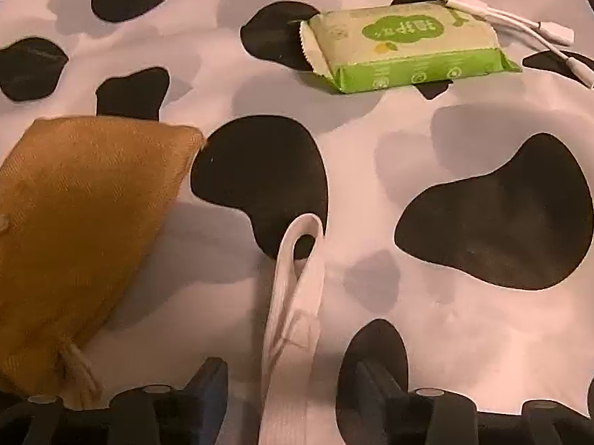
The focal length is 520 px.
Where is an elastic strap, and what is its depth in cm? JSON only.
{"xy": [291, 312], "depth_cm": 17.5}
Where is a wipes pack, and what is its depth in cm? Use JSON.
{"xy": [405, 47], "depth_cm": 23.3}
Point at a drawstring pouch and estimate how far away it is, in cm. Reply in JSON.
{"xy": [60, 250], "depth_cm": 19.1}
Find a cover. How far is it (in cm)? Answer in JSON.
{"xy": [509, 319], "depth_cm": 17.0}
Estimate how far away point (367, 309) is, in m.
0.18
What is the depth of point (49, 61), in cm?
26.7
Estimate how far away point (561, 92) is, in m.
0.23
